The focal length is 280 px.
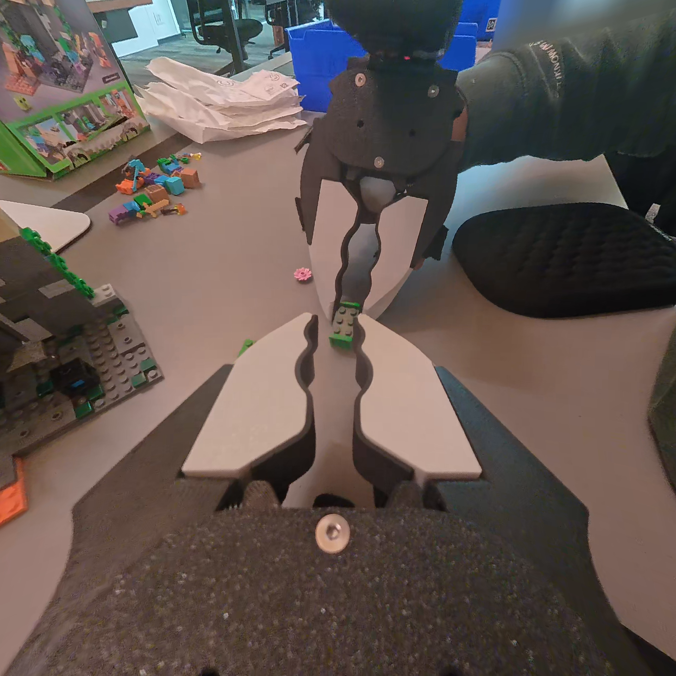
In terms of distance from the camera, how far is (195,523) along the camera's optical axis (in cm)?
5.4

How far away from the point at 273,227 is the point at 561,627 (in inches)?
12.35

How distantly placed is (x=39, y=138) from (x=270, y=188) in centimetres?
27.9

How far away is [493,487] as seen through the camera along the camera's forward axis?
0.199ft

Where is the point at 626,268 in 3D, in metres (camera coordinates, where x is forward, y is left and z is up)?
(0.221, -0.225, 0.054)

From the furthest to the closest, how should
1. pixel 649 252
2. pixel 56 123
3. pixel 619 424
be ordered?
pixel 56 123, pixel 649 252, pixel 619 424

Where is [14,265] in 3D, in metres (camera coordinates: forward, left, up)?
(0.169, 0.193, 0.043)

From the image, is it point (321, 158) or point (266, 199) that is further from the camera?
point (266, 199)

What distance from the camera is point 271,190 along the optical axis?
0.34m

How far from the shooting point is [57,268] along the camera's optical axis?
0.18m

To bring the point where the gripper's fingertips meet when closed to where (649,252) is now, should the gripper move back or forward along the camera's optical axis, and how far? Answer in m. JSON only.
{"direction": "forward", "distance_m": 0.089}

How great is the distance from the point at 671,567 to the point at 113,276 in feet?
1.33

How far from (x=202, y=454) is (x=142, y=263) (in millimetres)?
265

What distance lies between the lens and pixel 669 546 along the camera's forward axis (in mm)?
135

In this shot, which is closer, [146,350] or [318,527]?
[318,527]

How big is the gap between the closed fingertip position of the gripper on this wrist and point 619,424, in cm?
18.2

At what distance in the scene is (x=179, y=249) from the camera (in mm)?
274

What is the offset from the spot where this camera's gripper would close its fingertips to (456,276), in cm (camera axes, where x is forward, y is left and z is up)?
(10.4, -10.4, 4.4)

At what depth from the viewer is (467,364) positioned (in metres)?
0.20

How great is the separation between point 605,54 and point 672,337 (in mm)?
207

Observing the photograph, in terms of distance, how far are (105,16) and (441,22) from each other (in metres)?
2.16

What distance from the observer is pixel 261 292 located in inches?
9.43

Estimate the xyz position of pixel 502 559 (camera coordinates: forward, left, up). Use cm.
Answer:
(4.6, -2.7, -3.6)

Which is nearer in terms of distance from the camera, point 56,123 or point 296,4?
point 56,123

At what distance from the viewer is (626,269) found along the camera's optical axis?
0.22 m

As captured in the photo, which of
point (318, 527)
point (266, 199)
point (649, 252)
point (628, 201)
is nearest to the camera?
point (318, 527)

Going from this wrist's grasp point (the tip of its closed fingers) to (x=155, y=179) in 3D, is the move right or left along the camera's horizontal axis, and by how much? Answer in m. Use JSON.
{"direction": "left", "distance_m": 0.212}
